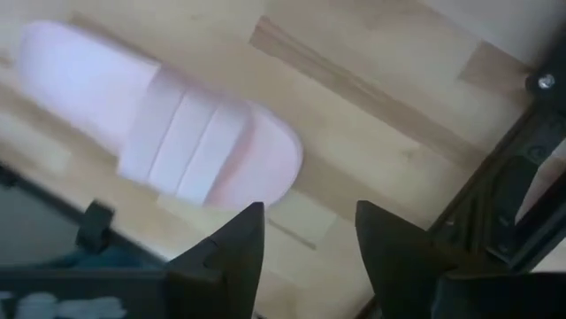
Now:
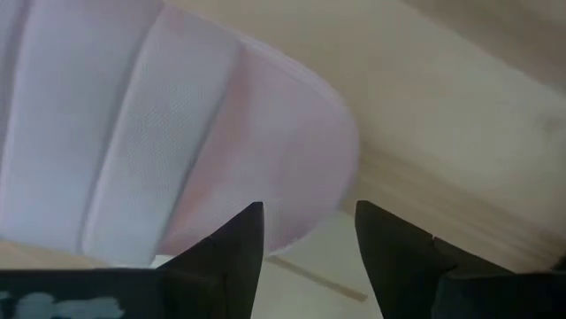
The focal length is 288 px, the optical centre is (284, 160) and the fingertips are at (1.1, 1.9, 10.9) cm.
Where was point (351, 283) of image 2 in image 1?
[305, 234]
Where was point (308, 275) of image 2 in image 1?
[279, 227]
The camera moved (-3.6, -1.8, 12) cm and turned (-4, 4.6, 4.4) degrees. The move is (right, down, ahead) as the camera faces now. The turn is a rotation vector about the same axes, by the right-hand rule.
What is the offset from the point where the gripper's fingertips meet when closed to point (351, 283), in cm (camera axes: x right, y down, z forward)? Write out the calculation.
Match in image 1: (305, 234)
Lens distortion: small
Without the rotation = (305, 234) rotated by (4, -4.6, -4.4) degrees = (286, 212)
Parallax in y = 212 - 283 = -71 px
Pixels from centre = 212 - 160 = 52 px
Depth = (focal length × move down - pixels from centre × move ahead) / parallax = (288 × (-1.8) - 52 × 12) / (-71) = (-518.4 - 624) / (-71) = -1142.4 / (-71) = 16.1 cm
Right of the camera = (x - centre x) × depth / focal length = (351 - 284) × 16.1 / 288 = 3.7 cm
Down from the camera = (y - centre y) × depth / focal length = (283 - 160) × 16.1 / 288 = 6.9 cm
Offset = (right, down, depth) - fingertips = (3.7, 6.9, 16.1) - (1.1, 1.9, 10.9) = (2.6, 5.0, 5.2) cm
Between the fingers? no
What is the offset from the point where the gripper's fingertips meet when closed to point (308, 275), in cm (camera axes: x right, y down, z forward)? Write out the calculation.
Match in image 1: (279, 227)
Lens distortion: small
Without the rotation = (279, 227) rotated by (4, -4.6, -4.4) degrees = (260, 207)
Parallax in y = 207 - 275 = -68 px
Pixels from centre = 207 - 160 = 47 px
Depth = (focal length × move down - pixels from centre × move ahead) / parallax = (288 × (-1.8) - 47 × 12) / (-68) = (-518.4 - 564) / (-68) = -1082.4 / (-68) = 15.9 cm
Right of the camera = (x - centre x) × depth / focal length = (308 - 284) × 15.9 / 288 = 1.3 cm
Down from the camera = (y - centre y) × depth / focal length = (275 - 160) × 15.9 / 288 = 6.3 cm
Offset = (right, down, depth) - fingertips = (1.3, 6.3, 15.9) - (1.1, 1.9, 10.9) = (0.2, 4.4, 5.0) cm
Between the fingers? no
